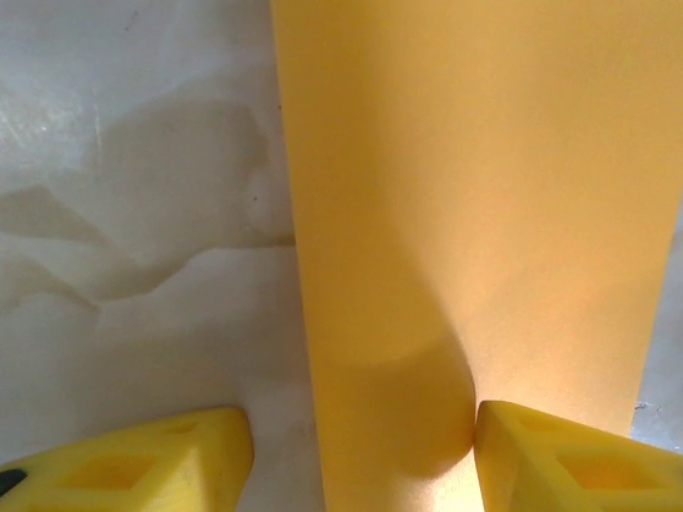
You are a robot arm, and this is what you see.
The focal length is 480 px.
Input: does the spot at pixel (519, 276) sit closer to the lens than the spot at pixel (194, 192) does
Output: Nope
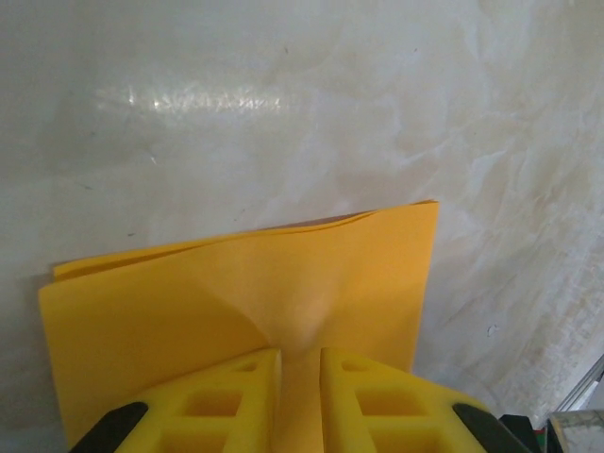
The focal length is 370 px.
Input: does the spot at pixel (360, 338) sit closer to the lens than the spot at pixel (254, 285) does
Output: Nope
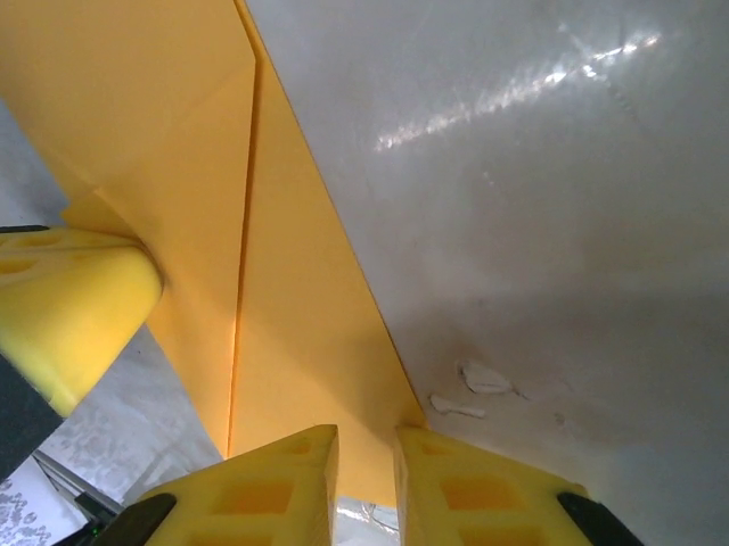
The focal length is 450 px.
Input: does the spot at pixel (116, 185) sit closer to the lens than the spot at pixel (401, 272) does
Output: Nope
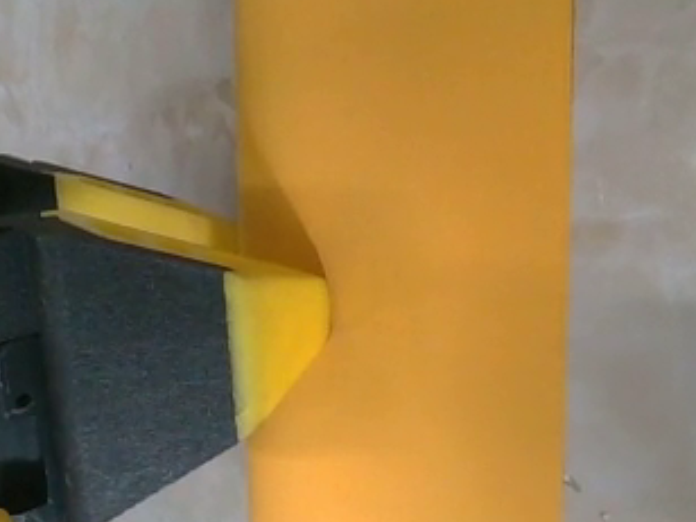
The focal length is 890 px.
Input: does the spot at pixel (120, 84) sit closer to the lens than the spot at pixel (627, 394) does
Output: Nope
